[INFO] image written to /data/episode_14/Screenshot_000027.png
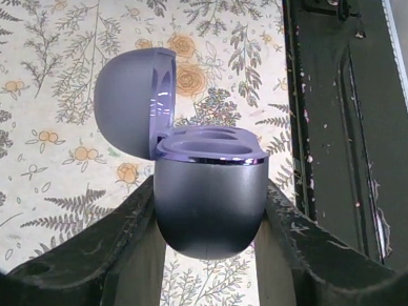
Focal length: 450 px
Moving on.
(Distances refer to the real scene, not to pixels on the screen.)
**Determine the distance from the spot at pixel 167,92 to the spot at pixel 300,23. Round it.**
Approximately 0.44 m.

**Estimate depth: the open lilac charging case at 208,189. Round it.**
Approximately 0.10 m.

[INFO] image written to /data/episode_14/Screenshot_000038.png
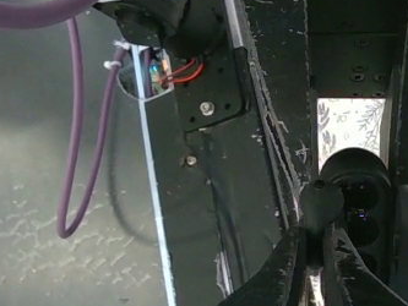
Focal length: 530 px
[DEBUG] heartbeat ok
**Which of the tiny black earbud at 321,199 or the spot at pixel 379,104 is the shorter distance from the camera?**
The tiny black earbud at 321,199.

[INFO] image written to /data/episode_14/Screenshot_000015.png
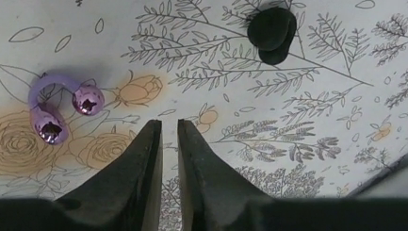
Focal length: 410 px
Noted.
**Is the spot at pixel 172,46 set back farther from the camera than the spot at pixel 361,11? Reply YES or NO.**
NO.

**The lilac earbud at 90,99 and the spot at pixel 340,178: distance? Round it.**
Approximately 0.22 m.

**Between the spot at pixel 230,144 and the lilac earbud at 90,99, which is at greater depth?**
The spot at pixel 230,144.

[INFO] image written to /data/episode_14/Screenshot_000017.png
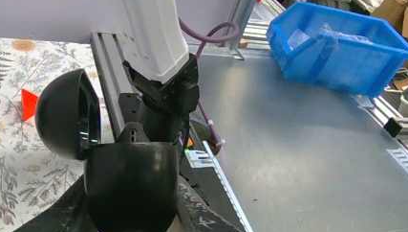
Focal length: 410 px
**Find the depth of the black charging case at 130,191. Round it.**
Approximately 0.09 m.

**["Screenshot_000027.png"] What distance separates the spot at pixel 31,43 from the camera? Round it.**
Approximately 0.44 m.

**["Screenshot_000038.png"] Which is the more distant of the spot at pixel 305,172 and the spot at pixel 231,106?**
The spot at pixel 231,106.

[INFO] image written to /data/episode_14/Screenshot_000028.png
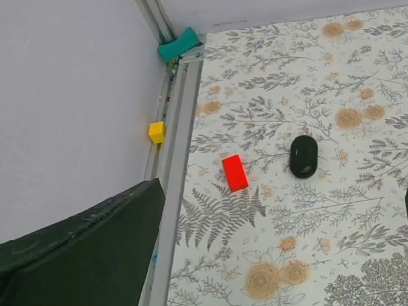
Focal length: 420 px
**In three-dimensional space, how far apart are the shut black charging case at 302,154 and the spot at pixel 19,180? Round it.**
Approximately 0.33 m.

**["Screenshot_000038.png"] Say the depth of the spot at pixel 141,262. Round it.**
Approximately 0.55 m.

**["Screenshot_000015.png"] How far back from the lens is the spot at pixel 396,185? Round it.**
Approximately 0.33 m.

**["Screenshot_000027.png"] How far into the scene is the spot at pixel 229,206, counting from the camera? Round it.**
Approximately 0.10 m.

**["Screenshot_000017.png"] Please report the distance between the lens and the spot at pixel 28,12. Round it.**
Approximately 0.72 m.

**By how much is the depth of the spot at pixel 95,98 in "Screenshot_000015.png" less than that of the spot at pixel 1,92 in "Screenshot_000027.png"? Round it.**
0.25 m.

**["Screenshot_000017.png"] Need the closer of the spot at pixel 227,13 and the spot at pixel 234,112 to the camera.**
The spot at pixel 234,112.

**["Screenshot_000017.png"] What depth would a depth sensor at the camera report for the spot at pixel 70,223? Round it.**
Approximately 0.09 m.

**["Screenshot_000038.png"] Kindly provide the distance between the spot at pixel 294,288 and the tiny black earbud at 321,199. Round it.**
Approximately 0.04 m.

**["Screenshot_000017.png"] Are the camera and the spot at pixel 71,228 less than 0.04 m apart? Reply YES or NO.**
NO.

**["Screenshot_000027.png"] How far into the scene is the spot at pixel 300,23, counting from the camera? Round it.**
Approximately 0.51 m.

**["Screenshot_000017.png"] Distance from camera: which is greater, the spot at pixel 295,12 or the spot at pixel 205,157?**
The spot at pixel 295,12.

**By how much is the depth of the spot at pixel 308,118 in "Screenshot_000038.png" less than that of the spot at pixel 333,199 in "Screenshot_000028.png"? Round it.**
0.36 m.

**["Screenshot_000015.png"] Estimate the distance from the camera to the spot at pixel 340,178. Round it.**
Approximately 0.32 m.

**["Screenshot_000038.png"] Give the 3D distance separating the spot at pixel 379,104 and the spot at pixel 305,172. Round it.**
Approximately 0.30 m.

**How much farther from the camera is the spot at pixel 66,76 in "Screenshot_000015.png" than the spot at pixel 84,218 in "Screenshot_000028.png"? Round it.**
0.05 m.

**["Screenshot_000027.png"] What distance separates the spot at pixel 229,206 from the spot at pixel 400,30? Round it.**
Approximately 0.52 m.

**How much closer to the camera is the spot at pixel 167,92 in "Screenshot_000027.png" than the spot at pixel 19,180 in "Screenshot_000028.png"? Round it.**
0.36 m.

